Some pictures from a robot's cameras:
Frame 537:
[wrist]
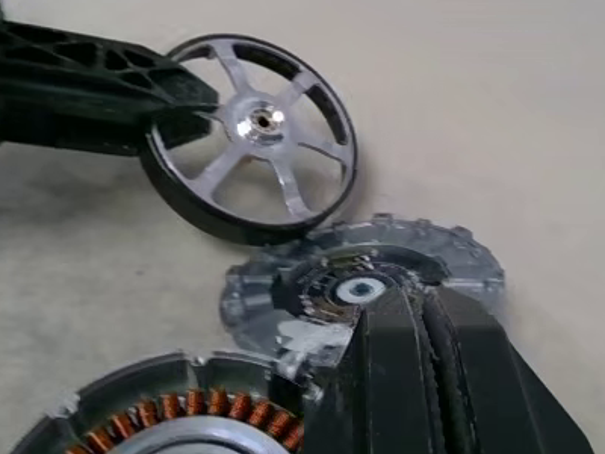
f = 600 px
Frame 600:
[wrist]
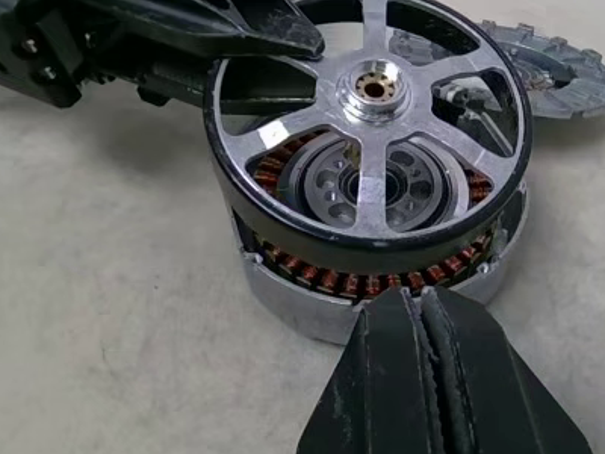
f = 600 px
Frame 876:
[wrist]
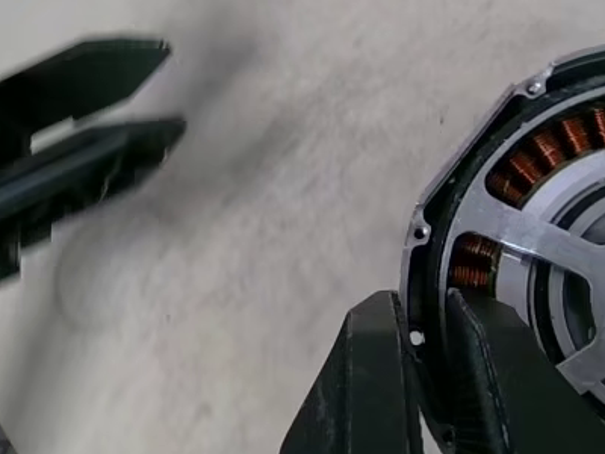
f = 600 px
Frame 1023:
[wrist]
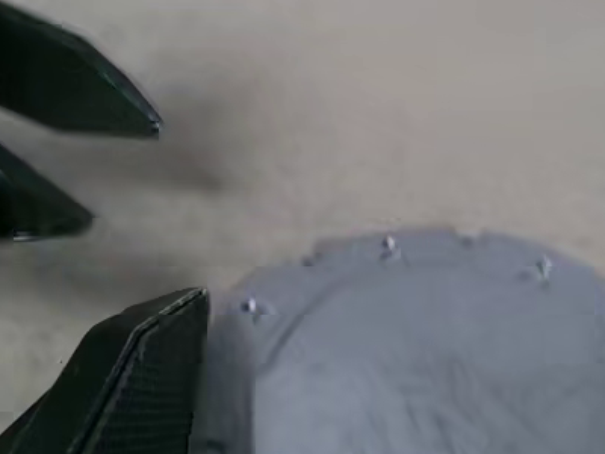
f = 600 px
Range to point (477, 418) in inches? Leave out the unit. 3.3
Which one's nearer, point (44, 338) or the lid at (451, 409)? lid at (451, 409)
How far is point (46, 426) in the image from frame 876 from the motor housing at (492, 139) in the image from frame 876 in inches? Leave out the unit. 10.0
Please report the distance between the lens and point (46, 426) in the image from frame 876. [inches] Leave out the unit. 11.0
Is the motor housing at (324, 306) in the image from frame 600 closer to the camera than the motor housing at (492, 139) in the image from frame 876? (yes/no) no
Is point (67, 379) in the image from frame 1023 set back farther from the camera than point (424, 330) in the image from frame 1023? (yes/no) no
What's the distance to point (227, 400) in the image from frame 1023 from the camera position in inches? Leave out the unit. 3.6
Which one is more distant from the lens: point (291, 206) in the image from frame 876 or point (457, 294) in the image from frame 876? point (291, 206) in the image from frame 876
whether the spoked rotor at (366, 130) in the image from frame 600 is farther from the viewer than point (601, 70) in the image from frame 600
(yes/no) no
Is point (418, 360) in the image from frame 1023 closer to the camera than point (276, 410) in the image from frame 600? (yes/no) yes
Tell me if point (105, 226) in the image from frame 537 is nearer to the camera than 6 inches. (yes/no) no
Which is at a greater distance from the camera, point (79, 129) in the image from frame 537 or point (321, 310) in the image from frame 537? point (79, 129) in the image from frame 537
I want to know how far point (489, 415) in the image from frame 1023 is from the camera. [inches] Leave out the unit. 3.3
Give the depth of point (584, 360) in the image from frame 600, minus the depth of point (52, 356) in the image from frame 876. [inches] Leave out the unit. -5.3
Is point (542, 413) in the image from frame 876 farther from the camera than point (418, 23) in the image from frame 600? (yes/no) no
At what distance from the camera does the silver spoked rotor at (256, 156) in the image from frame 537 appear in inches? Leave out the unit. 8.8
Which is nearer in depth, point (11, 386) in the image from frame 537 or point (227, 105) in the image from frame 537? point (11, 386) in the image from frame 537
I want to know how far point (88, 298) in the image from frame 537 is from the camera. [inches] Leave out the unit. 8.1
